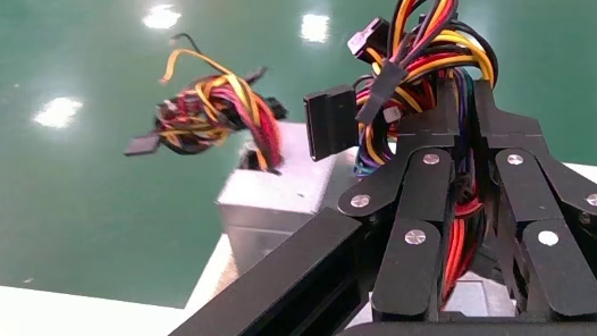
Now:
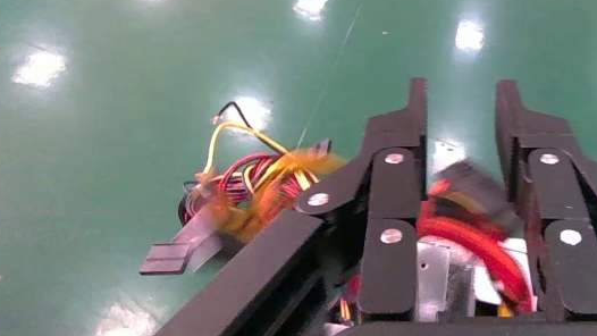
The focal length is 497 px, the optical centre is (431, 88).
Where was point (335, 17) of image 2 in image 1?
[336, 35]
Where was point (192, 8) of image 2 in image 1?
[197, 33]
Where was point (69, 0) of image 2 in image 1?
[83, 34]
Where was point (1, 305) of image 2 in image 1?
hidden
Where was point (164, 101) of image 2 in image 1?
hidden
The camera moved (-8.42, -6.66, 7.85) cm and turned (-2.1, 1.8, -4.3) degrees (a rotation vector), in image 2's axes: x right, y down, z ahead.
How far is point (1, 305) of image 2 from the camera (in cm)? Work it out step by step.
Match in image 1: hidden, so can't triangulate
Depth ≈ 114.8 cm
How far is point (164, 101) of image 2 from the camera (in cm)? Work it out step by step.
Match in image 1: hidden, so can't triangulate
Depth ≈ 168.0 cm
